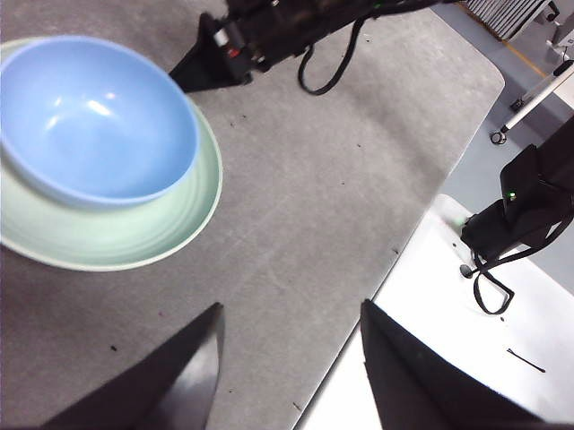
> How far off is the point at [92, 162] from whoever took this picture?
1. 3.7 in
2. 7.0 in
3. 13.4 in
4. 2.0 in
3.
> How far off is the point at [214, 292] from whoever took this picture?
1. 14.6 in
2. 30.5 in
1.
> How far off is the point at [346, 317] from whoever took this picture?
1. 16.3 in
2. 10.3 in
1.
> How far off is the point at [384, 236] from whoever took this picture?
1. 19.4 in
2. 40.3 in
1.
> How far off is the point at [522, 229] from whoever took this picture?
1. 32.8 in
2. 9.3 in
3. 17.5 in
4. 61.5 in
3.
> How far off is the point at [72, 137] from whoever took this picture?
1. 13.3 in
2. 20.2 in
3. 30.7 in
1.
